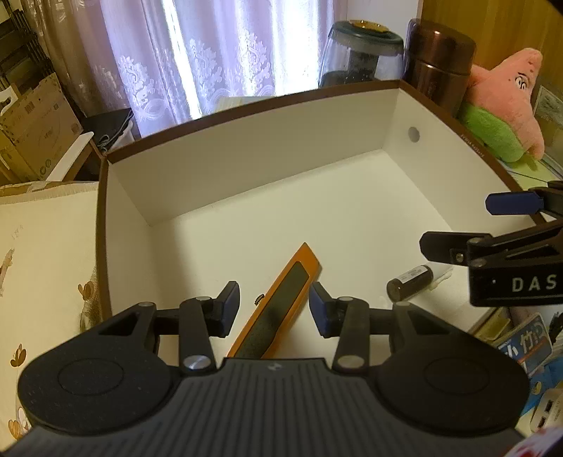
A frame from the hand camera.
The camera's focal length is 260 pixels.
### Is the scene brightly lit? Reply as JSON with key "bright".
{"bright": true}

### When you look at this photo, can you tell me which of the two, the spot at pixel <335, 78> or the dark strip at <281, 302>, is positioned farther away from the camera that took it?
The spot at pixel <335, 78>.

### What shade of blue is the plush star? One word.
Pink

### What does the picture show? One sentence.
A black gripper is held over an open white box with brown edges, which contains an orange-brown piece with a dark centre and a small black cylinder, with jars, soft toys and a curtain behind.

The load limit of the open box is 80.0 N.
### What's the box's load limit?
80.0 N

